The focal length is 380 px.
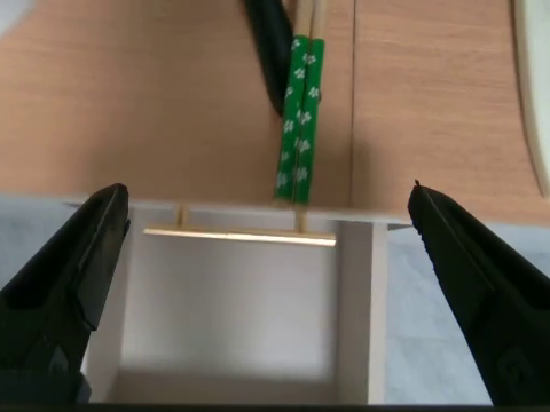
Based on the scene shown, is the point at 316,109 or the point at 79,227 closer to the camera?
the point at 79,227

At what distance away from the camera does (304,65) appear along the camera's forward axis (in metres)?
0.171

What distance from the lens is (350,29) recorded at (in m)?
0.183

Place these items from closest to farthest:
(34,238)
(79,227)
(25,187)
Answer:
(79,227) < (25,187) < (34,238)

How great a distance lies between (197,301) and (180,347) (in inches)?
2.95

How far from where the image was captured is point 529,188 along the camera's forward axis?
17.8 centimetres

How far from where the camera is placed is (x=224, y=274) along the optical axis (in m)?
0.579

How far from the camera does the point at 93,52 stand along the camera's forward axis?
6.63 inches

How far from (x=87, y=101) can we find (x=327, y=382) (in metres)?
0.551

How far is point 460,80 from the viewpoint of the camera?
18.2 centimetres

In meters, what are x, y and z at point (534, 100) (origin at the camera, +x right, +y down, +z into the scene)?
(0.114, -0.047, 0.173)

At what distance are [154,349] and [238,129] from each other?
0.494 meters

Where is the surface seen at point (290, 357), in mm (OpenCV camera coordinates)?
(23, 237, 580)

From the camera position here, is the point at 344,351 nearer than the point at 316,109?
No

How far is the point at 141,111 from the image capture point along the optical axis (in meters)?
0.167

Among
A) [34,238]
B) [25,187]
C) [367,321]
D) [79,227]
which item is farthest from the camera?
[34,238]

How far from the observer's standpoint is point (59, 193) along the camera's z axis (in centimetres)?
15.9

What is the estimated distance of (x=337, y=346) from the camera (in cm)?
58.4

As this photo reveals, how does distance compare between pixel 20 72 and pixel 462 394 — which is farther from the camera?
pixel 462 394

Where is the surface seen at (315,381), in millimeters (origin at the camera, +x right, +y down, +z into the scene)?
(61, 273, 580)

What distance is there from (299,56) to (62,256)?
133 millimetres

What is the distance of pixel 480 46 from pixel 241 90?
0.116m

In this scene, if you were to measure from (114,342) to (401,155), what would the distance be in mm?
492
